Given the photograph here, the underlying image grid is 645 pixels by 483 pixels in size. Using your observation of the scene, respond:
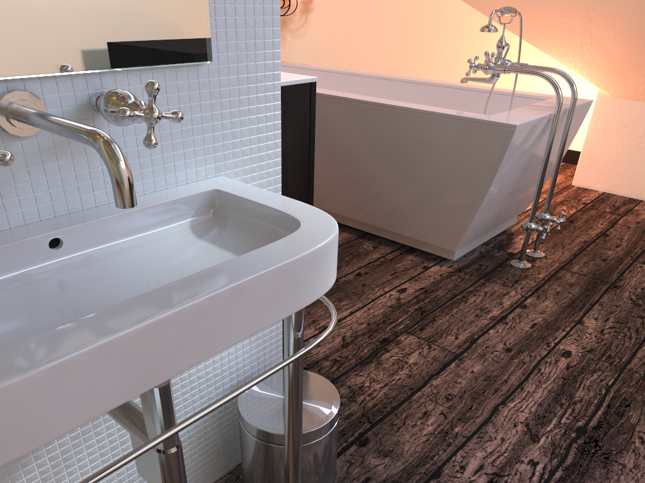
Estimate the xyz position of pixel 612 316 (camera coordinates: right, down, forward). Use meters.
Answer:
(1.08, 0.20, 2.08)

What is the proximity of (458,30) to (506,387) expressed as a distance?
340 cm

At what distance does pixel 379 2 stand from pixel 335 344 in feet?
12.2

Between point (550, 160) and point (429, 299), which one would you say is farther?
point (550, 160)

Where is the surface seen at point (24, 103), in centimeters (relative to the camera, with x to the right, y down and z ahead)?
(-37, -20, 69)

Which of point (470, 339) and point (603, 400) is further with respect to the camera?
point (470, 339)

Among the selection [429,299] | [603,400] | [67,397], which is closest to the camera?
[67,397]

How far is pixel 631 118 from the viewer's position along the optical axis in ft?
10.5

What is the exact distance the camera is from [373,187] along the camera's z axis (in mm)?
2479

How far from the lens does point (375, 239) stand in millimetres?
2670

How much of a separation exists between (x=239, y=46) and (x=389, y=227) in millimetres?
1664

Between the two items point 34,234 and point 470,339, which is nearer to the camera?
point 34,234

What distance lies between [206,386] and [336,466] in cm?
43

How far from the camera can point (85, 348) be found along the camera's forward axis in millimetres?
505

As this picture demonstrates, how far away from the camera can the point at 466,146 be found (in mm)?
2100

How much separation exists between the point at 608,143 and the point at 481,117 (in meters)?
1.70

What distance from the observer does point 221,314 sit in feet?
2.04

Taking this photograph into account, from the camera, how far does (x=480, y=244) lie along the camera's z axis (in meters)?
2.58

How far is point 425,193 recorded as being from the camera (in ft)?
7.56

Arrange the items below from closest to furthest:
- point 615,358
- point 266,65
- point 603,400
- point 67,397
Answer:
1. point 67,397
2. point 266,65
3. point 603,400
4. point 615,358

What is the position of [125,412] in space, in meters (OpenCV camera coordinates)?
(-0.28, 0.21, 0.79)

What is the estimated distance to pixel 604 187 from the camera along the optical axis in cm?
343

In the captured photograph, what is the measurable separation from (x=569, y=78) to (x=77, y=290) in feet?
6.93
